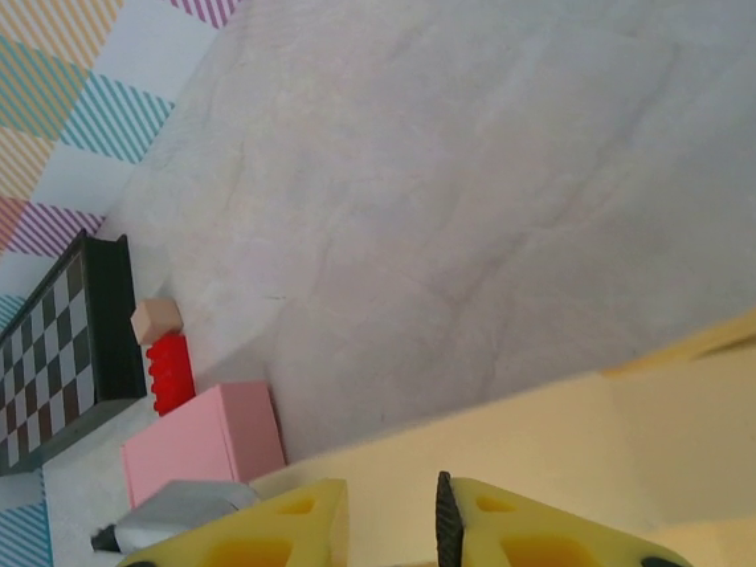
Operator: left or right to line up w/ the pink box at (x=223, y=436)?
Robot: left
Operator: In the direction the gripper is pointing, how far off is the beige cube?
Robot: 329 millimeters
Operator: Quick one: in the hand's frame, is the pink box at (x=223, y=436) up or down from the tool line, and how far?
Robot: down by 150 millimeters
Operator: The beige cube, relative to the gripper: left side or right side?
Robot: left
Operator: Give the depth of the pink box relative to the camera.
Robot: 336 millimeters
